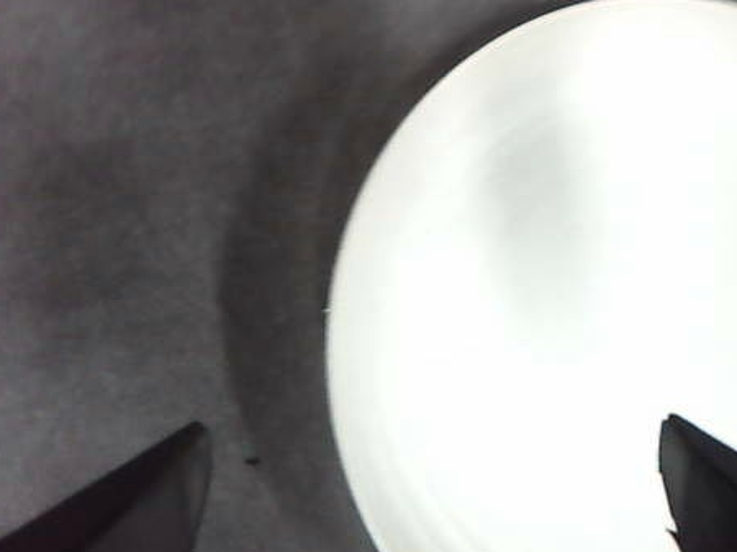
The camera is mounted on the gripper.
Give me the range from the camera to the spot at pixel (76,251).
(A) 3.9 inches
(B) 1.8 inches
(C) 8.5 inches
C
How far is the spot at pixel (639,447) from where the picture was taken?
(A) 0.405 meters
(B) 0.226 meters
B
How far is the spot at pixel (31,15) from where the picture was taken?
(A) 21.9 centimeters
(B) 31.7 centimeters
A
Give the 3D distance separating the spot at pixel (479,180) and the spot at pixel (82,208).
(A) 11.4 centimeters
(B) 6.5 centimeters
A
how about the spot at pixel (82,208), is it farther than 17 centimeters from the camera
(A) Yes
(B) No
A
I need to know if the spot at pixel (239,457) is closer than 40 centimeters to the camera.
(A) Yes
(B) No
A
